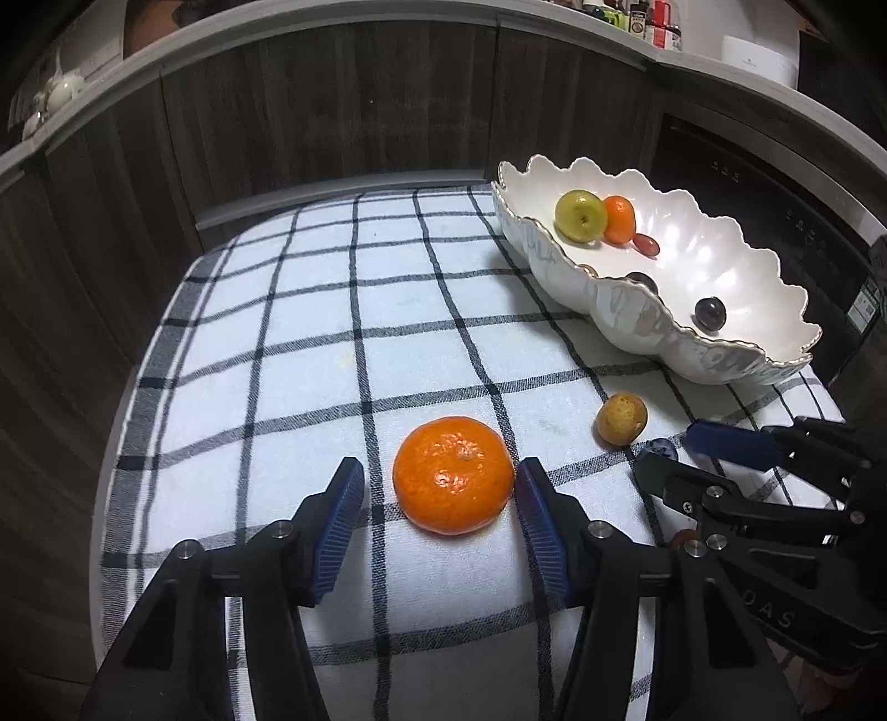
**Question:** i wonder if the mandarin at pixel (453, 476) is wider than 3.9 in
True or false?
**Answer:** False.

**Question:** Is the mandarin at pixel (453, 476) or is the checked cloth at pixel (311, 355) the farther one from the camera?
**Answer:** The checked cloth.

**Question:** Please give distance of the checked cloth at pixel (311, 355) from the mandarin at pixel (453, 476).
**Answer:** About 4 in.

